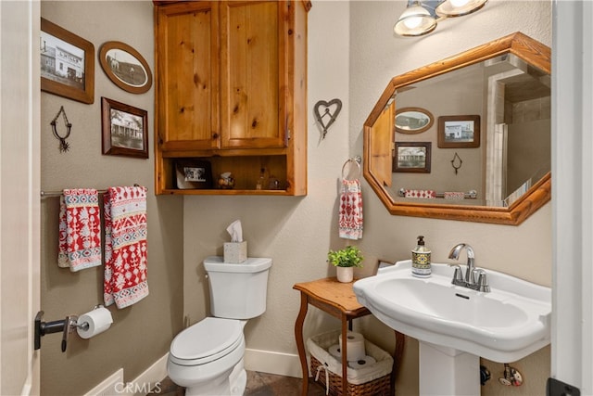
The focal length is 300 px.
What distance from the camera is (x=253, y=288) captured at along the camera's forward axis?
2018 millimetres

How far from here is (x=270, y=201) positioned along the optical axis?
212cm

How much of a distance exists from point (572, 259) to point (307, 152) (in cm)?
170

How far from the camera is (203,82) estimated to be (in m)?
1.91

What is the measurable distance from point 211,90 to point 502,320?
1.88 m

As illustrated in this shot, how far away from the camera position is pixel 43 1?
130 centimetres

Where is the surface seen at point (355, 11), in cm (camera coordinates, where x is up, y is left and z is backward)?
(118, -37, -190)

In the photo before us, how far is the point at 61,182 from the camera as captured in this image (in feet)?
4.51

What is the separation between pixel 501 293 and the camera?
1.22m

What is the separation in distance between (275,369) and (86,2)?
2.42 m

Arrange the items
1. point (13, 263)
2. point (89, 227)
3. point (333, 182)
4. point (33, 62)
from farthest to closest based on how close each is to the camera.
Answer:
point (333, 182)
point (89, 227)
point (33, 62)
point (13, 263)

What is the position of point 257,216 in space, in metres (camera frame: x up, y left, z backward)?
(-0.13, 0.28, -2.14)

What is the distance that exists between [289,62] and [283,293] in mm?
1505

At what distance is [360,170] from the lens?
189 centimetres

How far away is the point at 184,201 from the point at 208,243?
36cm

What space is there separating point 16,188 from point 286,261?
1.72 m

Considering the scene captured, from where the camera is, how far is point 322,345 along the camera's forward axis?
191cm

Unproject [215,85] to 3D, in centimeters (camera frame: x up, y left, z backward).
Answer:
(70, 50, -187)

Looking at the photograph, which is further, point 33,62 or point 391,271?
point 391,271

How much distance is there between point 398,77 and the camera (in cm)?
167

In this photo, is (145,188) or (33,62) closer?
(33,62)

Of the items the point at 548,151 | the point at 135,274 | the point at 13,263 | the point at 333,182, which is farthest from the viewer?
the point at 333,182

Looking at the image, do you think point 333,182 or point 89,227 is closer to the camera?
point 89,227
